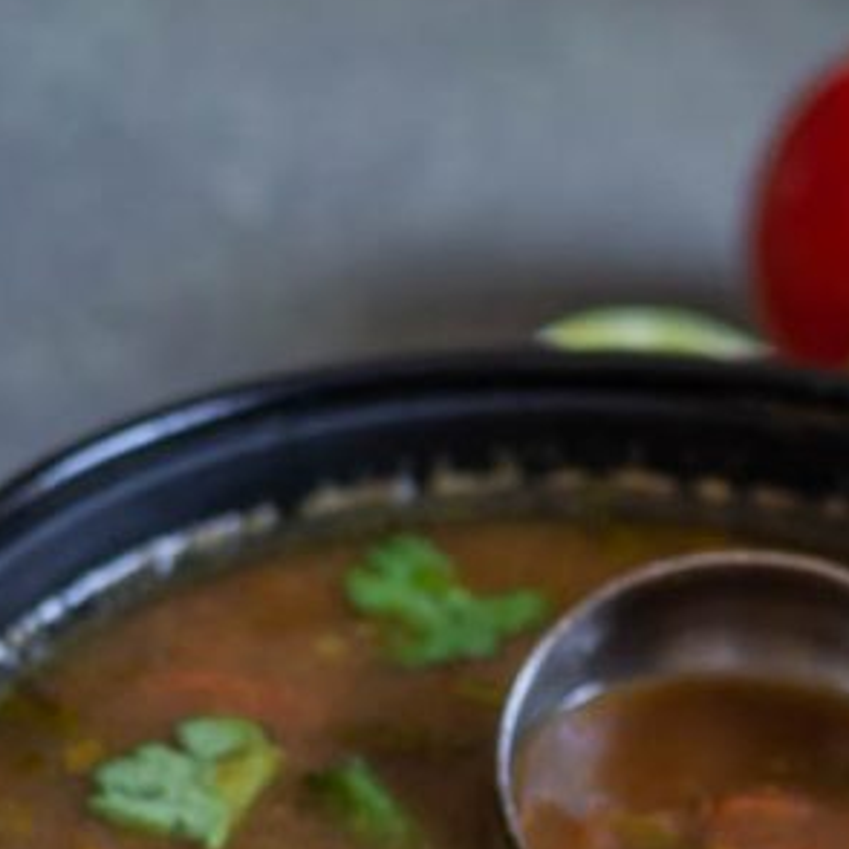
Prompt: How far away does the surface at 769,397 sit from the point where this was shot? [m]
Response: 0.738 metres

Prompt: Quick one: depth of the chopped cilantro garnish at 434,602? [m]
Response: 0.727 metres

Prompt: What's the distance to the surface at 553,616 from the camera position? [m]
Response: 0.728 metres

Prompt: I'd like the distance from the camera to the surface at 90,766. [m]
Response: 0.697 metres

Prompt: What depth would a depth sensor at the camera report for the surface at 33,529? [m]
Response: 0.710 metres

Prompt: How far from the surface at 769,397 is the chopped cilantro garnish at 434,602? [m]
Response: 0.050 metres

